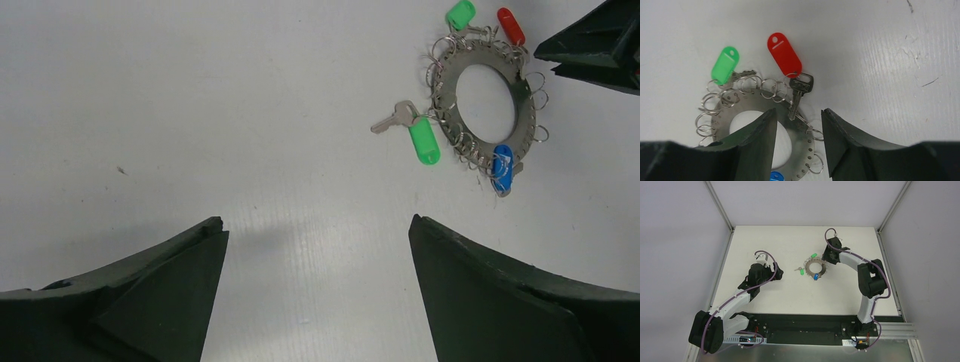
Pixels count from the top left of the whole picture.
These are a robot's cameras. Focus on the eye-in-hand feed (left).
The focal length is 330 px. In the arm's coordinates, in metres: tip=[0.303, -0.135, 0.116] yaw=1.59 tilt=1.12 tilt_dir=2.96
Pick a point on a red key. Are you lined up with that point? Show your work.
Red key: at (510, 27)
Going straight down, the gripper lands at: (273, 234)
Error right in the picture ≈ 0.250 m
Error up in the picture ≈ 0.231 m
Picture right, in the arm's axes = (cos(yaw), sin(yaw)) = (cos(1.59), sin(1.59)) = (-0.019, 1.000)
Picture up, in the arm's axes = (-sin(yaw), cos(yaw)) = (-1.000, -0.019)
Move = error right × picture right + error up × picture up = 0.250 × (-0.019, 1.000) + 0.231 × (-1.000, -0.019) = (-0.236, 0.246) m
New position = tip + move = (0.303, -0.135) + (-0.236, 0.246) = (0.067, 0.111) m
Distance to move = √((-0.236)² + 0.246²) = 0.341 m
Lined up (within 0.02 m)? 0.341 ≥ 0.02, so no
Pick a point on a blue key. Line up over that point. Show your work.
Blue key: at (503, 168)
Going straight down, the gripper lands at: (273, 234)
Error right in the picture ≈ 0.220 m
Error up in the picture ≈ 0.069 m
Picture right, in the arm's axes = (cos(yaw), sin(yaw)) = (cos(1.59), sin(1.59)) = (-0.019, 1.000)
Picture up, in the arm's axes = (-sin(yaw), cos(yaw)) = (-1.000, -0.019)
Move = error right × picture right + error up × picture up = 0.220 × (-0.019, 1.000) + 0.069 × (-1.000, -0.019) = (-0.073, 0.219) m
New position = tip + move = (0.303, -0.135) + (-0.073, 0.219) = (0.230, 0.084) m
Distance to move = √((-0.073)² + 0.219²) = 0.231 m
Lined up before the move (within 0.02 m)? 0.231 ≥ 0.02, so no
